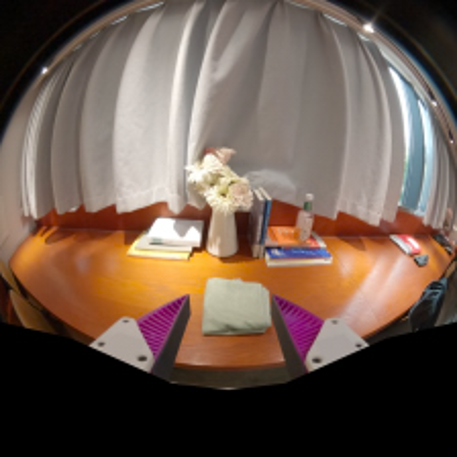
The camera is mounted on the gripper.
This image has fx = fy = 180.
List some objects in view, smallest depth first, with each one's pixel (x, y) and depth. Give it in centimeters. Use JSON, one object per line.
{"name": "folded green cloth", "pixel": [231, 307], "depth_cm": 47.1}
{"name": "upright book", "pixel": [256, 217], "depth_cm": 66.3}
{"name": "yellow book", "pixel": [154, 254], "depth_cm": 66.7}
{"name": "clear plastic bottle", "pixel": [305, 221], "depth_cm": 67.2}
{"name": "white vase", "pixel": [223, 241], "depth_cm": 67.5}
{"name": "blue book", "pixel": [272, 251], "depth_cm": 68.9}
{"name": "white book", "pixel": [164, 231], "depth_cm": 71.5}
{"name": "orange book", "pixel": [276, 235], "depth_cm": 75.2}

